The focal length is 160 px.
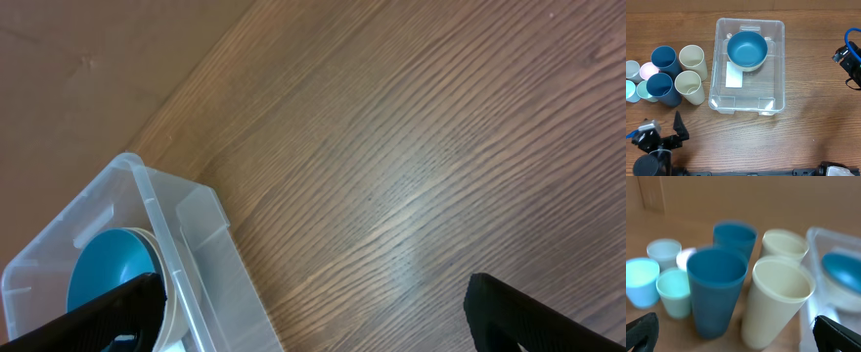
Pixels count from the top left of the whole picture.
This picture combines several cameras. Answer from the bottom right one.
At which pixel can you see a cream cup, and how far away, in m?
[778,300], 0.209 m

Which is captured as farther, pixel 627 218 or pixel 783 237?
pixel 627 218

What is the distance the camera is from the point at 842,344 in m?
0.073

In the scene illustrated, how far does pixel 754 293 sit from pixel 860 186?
547 millimetres

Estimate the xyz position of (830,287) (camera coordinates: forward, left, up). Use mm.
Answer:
(395, -212, -57)

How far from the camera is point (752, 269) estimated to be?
0.504 metres

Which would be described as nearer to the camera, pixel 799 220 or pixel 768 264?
pixel 768 264

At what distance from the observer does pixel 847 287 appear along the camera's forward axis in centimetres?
36.8

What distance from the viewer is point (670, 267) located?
14.41 inches

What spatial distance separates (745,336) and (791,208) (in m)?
0.484

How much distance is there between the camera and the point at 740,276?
0.264m

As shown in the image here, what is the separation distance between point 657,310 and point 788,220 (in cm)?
53.6

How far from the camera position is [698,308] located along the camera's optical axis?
0.816 feet

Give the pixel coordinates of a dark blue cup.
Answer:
(716, 288)

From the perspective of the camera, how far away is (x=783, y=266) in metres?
0.276

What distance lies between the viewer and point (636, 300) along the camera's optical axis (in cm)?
31.1

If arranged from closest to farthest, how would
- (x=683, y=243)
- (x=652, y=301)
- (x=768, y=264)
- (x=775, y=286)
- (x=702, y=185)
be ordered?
(x=768, y=264) → (x=775, y=286) → (x=652, y=301) → (x=683, y=243) → (x=702, y=185)

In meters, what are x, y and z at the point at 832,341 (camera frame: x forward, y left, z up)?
(0.080, -0.044, -0.039)

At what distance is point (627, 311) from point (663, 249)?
0.532 feet
